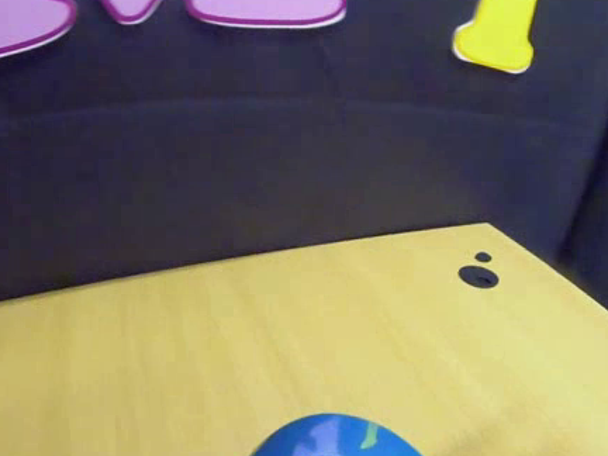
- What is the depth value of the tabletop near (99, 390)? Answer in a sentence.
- Relative to the camera, the tabletop near (99, 390) sits at a depth of 348 millimetres.
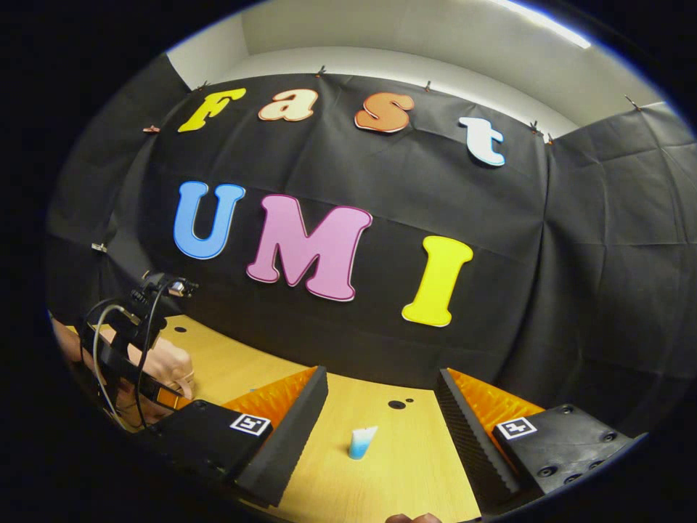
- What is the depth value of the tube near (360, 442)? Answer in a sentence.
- Relative to the camera, the tube near (360, 442) sits at a depth of 302 millimetres.
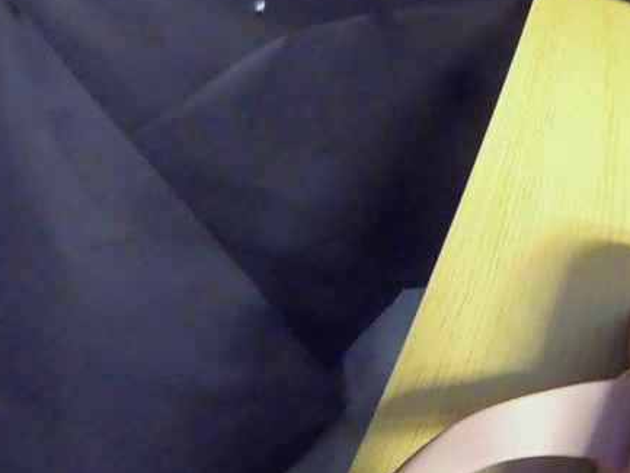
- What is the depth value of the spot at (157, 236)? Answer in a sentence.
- Relative to the camera, the spot at (157, 236) sits at a depth of 342 millimetres.
